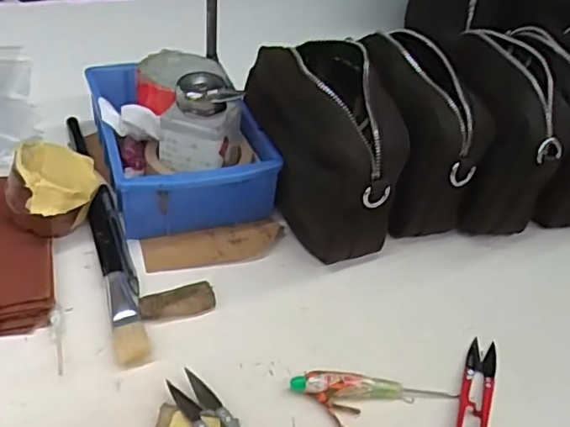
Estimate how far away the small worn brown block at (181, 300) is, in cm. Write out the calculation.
Opposite edges: (139, 313), (215, 294)
Real span across the line of sight ≈ 5.5 cm
Apparent span = sqrt((215 - 139)^2 + (313 - 294)^2) = 78 px
Focal length ≈ 600 px
Depth = focal length * real span / apparent span = 600 * 5.5 / 78 = 42.3 cm
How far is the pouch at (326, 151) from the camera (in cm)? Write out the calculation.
Opposite edges: (305, 42), (366, 255)
Real span across the line of sight ≈ 18.5 cm
Apparent span = sqrt((366 - 305)^2 + (255 - 42)^2) = 222 px
Depth = focal length * real span / apparent span = 600 * 18.5 / 222 = 50.0 cm
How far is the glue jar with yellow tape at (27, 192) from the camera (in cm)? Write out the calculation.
Opposite edges: (6, 183), (103, 183)
Real span across the line of sight ≈ 7.4 cm
Apparent span = 103 - 6 = 97 px
Depth = focal length * real span / apparent span = 600 * 7.4 / 97 = 45.8 cm
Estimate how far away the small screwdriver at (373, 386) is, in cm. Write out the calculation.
Opposite edges: (293, 392), (448, 393)
Real span across the line of sight ≈ 9.9 cm
Apparent span = sqrt((448 - 293)^2 + (393 - 392)^2) = 155 px
Depth = focal length * real span / apparent span = 600 * 9.9 / 155 = 38.3 cm
